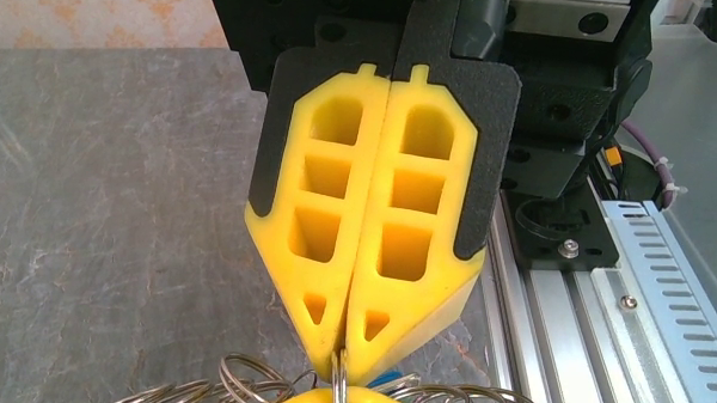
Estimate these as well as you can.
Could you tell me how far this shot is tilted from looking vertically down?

about 47°

